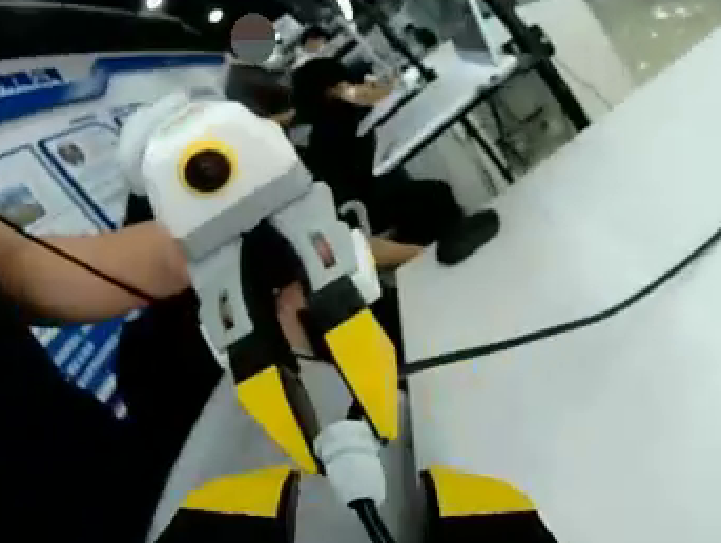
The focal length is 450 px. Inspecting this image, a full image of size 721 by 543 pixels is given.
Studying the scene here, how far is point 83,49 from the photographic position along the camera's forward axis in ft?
7.041

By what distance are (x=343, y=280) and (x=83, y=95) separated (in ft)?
8.279

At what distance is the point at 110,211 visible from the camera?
5.682ft

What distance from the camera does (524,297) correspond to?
0.422 meters

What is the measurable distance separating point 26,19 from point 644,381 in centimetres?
293.1

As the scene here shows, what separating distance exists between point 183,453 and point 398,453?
7.46 inches

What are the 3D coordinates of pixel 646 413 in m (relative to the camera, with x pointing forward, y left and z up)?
(0.236, -0.186, -0.093)

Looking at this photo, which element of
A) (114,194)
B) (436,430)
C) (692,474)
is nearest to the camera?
(692,474)

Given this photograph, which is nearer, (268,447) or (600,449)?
(600,449)

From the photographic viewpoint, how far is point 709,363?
221 millimetres

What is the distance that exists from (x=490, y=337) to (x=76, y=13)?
10.211 ft

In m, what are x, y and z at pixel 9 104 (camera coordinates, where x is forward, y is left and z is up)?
(1.492, 1.640, 0.773)

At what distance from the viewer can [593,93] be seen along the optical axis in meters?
1.695

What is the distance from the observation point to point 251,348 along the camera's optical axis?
7.24 inches

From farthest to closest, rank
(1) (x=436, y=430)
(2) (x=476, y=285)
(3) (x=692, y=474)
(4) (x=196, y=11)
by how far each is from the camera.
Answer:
(4) (x=196, y=11), (2) (x=476, y=285), (1) (x=436, y=430), (3) (x=692, y=474)

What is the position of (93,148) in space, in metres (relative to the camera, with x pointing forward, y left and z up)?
(1.835, 1.303, 0.595)

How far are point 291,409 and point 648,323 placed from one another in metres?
0.272

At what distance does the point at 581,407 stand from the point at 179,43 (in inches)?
155.37

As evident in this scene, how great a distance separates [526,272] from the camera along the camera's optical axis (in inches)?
17.70

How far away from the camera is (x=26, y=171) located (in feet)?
4.730

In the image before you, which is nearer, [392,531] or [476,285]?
[392,531]

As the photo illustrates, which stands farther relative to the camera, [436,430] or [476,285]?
[476,285]

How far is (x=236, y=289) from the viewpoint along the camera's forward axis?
0.201 meters
